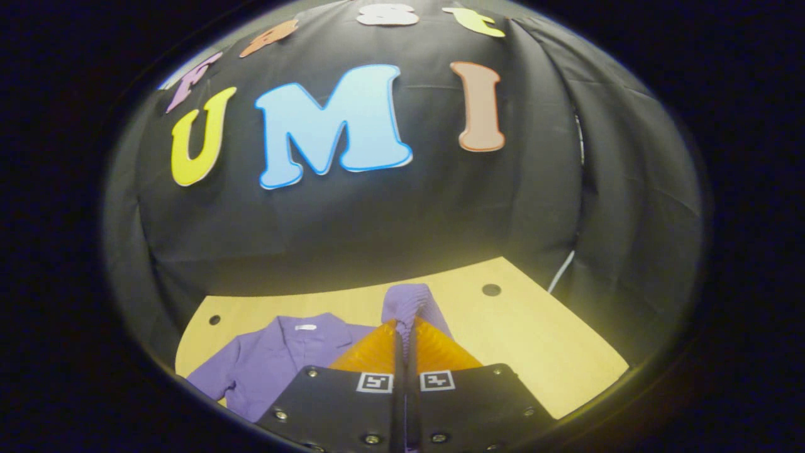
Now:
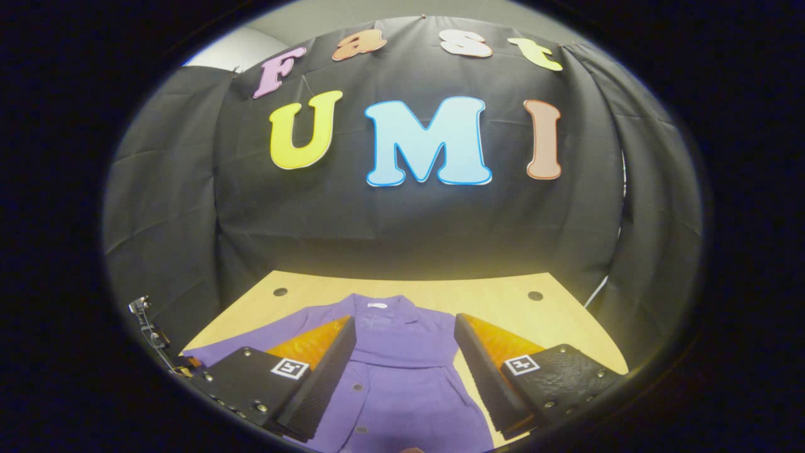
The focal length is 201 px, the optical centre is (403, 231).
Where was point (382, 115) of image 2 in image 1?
[272, 103]
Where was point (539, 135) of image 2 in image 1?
[472, 100]
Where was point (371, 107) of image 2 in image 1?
[263, 96]
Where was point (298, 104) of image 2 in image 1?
[196, 111]
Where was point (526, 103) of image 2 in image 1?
[453, 65]
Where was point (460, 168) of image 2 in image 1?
[369, 150]
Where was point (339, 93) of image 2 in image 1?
[233, 89]
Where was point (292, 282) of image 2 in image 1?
[224, 308]
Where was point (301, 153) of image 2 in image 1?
[195, 164]
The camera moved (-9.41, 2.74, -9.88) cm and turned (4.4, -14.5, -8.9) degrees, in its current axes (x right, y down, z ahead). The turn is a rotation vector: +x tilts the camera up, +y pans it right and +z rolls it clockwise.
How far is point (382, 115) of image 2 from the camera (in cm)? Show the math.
Same point in image 1: (272, 103)
Lens distortion: too large to triangulate
Estimated depth ≈ 46.6 cm
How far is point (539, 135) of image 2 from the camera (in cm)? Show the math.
Same point in image 1: (472, 100)
Lens distortion: too large to triangulate
Estimated depth ≈ 43.0 cm
